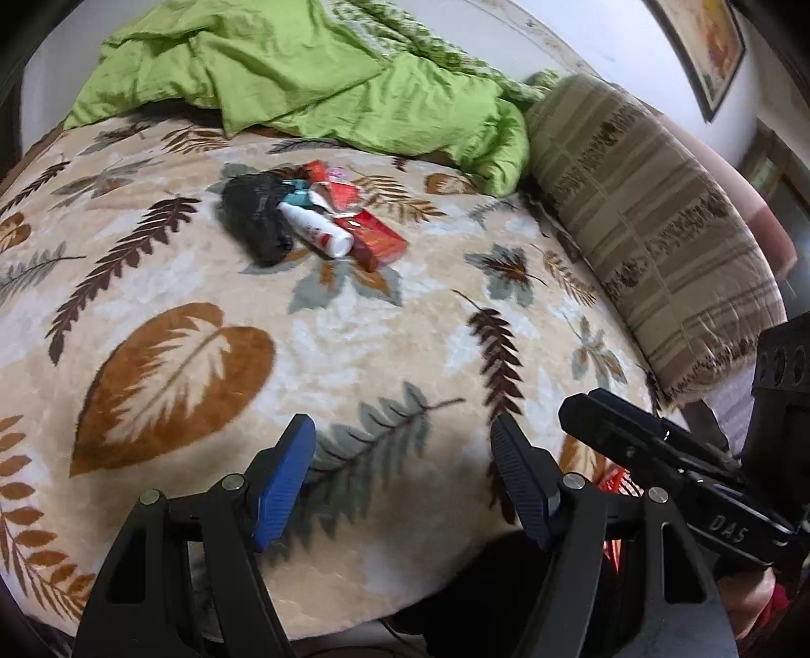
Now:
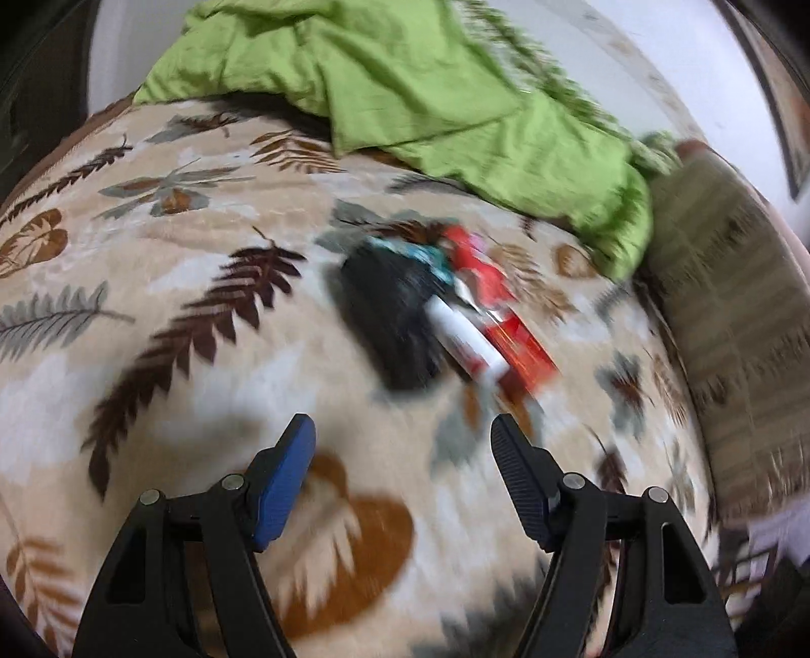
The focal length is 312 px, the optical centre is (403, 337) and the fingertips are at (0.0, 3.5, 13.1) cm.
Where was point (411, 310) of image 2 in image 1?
[265, 206]
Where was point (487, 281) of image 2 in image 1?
[340, 192]
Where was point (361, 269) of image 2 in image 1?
[233, 192]
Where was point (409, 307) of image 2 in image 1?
[263, 205]
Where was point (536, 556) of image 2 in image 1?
[403, 382]
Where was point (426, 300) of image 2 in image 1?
[280, 203]
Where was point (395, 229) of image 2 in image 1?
[268, 173]
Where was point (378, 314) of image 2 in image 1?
[244, 214]
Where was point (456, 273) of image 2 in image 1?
[311, 188]
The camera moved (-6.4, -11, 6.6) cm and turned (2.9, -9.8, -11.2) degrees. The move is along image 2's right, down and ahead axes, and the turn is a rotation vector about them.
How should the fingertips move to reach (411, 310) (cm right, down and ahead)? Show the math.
In image 1: (265, 206)
Lens distortion: too large to triangulate
Depth by eye ≈ 20.9 cm
Right of the camera = (x − centre x) × depth / focal length = (411 − 403) × 20.9 / 312 = 0.5 cm
Down from the camera = (y − centre y) × depth / focal length = (310 − 337) × 20.9 / 312 = -1.8 cm
From the fingertips = (right, down, depth) − fingertips = (0.5, -1.8, 20.9) − (0.0, 3.5, 13.1) = (0.5, -5.3, 7.8) cm
Between the fingers? no
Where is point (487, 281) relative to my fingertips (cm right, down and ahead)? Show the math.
In image 1: (340, 192)
Lens distortion: too large to triangulate
Depth by eye ≈ 29.2 cm
Right of the camera ≈ 8.1 cm
Down from the camera ≈ -5.5 cm
From the fingertips = (right, down, depth) − fingertips = (8.1, -5.5, 29.2) − (0.0, 3.5, 13.1) = (8.1, -9.0, 16.1) cm
Between the fingers? no
